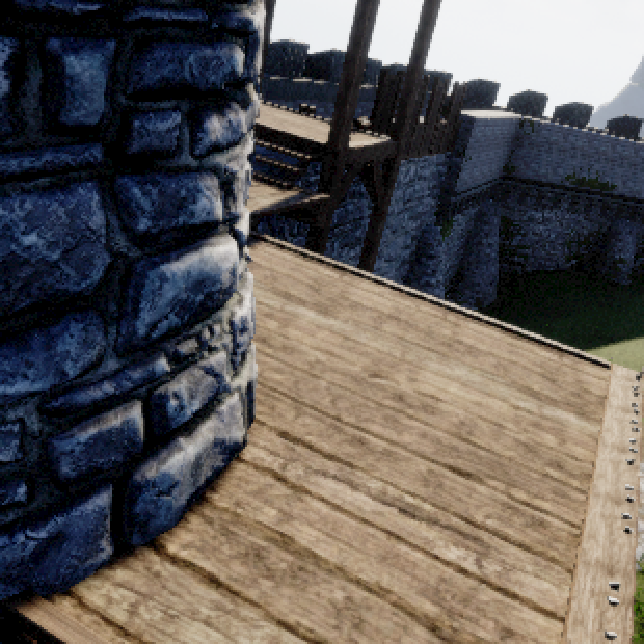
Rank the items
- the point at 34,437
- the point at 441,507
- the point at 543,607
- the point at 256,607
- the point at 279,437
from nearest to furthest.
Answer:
the point at 34,437 → the point at 256,607 → the point at 543,607 → the point at 441,507 → the point at 279,437

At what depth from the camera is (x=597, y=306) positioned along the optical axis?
97.1ft

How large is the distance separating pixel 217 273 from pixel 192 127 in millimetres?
739

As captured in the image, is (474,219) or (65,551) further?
(474,219)

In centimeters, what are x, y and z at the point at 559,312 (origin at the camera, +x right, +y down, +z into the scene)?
(1057, -43, 2903)

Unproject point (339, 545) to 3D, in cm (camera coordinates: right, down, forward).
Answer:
(9, 112, 336)

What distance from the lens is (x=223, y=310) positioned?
3646 mm

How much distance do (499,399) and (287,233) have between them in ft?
26.3

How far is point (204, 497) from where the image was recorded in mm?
3508

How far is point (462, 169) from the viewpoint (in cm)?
2220

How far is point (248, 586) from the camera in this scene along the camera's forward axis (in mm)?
3011

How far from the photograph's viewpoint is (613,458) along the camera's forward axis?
4.67 m

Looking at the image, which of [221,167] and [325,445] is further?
[325,445]

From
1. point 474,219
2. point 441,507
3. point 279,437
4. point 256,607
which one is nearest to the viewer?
point 256,607

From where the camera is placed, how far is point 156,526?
315 centimetres

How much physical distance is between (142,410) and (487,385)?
123 inches

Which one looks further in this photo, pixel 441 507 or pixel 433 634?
pixel 441 507

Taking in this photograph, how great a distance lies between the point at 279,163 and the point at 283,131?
2.64 feet

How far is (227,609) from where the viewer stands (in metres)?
2.87

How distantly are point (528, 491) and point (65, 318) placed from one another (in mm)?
2910

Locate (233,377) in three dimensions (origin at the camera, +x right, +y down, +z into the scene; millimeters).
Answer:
(-493, 308, 3793)

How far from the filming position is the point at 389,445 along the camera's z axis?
4.28 metres

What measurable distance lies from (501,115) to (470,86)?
7153 mm
